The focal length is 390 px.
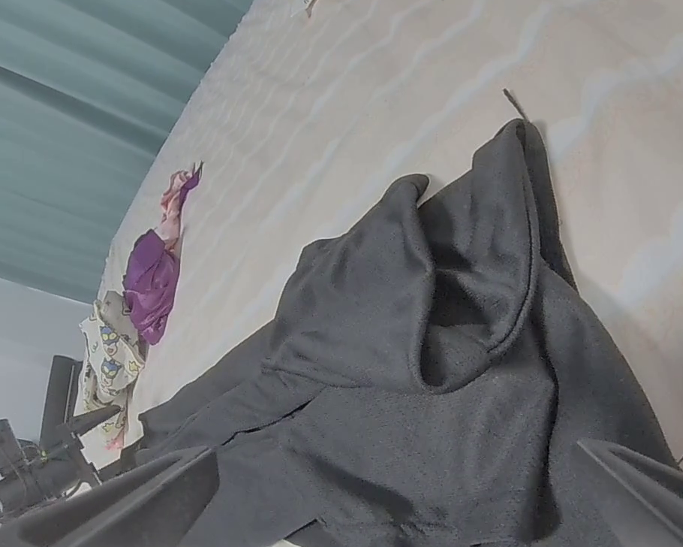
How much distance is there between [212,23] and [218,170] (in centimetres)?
117.5

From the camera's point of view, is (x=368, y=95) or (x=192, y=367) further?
(x=192, y=367)

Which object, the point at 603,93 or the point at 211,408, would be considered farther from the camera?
the point at 211,408

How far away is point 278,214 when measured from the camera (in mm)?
374

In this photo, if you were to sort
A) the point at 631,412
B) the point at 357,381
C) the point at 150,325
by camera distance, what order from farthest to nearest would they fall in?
1. the point at 150,325
2. the point at 357,381
3. the point at 631,412

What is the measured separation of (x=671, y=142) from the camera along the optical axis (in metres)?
0.115

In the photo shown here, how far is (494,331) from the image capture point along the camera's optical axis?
0.144 meters

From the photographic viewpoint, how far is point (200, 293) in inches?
19.45

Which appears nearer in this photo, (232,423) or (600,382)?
(600,382)

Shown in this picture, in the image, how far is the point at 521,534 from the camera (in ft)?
0.352

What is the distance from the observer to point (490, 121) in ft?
0.647

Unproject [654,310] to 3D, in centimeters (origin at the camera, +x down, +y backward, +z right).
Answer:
(1.4, -11.1, 11.0)

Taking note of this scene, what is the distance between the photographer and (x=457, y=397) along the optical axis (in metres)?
0.151

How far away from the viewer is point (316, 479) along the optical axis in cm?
19.7

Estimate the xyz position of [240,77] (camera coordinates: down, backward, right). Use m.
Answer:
(-0.386, -0.713, -0.207)

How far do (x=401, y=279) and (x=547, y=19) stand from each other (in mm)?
176

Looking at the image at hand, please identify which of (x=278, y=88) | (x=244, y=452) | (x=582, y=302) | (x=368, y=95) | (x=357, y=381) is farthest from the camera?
(x=278, y=88)

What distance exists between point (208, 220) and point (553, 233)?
1.640 feet

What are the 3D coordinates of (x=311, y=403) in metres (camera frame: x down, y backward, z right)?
(0.079, -0.231, -0.019)

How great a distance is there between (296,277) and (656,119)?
0.744 feet

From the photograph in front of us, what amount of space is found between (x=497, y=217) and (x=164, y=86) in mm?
1824

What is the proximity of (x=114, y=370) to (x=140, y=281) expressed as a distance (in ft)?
0.596

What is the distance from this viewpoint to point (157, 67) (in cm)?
147.8
